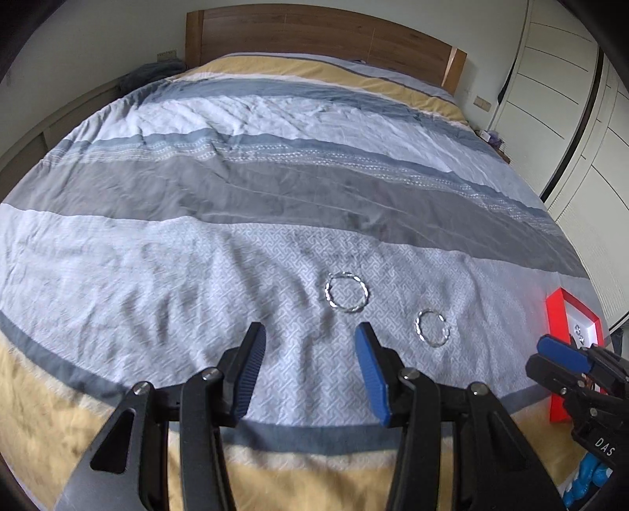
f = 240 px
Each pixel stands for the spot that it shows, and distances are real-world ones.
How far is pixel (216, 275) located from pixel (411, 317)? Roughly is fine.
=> about 18 cm
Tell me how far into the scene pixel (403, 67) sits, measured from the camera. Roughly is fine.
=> about 109 cm
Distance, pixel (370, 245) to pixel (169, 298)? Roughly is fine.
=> about 20 cm
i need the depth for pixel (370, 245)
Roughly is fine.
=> about 25 cm
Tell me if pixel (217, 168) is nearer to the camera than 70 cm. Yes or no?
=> yes
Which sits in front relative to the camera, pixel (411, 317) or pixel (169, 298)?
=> pixel (169, 298)
